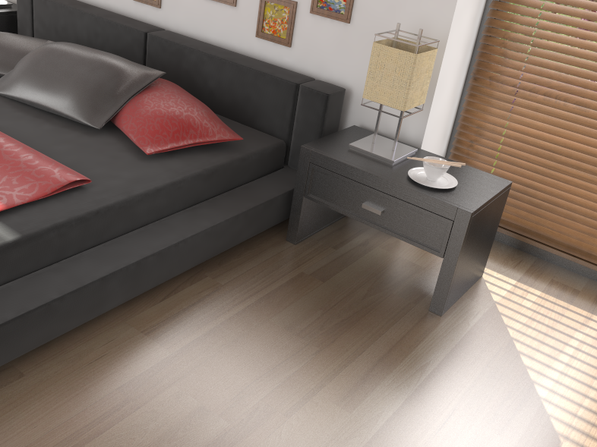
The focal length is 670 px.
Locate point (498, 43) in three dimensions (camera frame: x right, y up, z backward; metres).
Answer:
(0.81, 0.73, -2.75)

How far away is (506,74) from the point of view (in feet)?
9.07

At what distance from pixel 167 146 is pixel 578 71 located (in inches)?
63.1

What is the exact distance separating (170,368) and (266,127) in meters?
1.33

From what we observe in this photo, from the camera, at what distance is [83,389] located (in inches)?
73.5

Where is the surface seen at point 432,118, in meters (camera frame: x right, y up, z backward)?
(0.55, 0.43, -2.77)

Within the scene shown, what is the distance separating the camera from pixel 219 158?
8.69 feet

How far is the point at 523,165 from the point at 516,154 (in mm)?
54

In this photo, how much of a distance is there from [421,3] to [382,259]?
1.02 m

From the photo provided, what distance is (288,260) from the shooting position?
8.66ft

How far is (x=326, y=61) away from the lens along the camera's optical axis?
9.56 feet

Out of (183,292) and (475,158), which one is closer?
(183,292)

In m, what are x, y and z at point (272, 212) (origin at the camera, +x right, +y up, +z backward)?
(-0.11, 0.05, -2.70)

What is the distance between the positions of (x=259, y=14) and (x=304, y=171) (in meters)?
0.88

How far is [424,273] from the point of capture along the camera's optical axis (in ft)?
8.90

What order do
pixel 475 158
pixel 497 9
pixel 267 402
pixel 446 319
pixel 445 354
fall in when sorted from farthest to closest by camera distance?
pixel 475 158
pixel 497 9
pixel 446 319
pixel 445 354
pixel 267 402

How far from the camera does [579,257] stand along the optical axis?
283cm

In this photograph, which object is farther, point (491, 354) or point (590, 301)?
point (590, 301)

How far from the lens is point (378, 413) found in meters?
1.97

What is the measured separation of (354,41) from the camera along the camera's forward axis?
281 centimetres

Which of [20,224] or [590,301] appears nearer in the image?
[20,224]

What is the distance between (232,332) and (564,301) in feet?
4.41

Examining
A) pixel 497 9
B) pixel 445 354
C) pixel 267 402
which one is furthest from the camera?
pixel 497 9
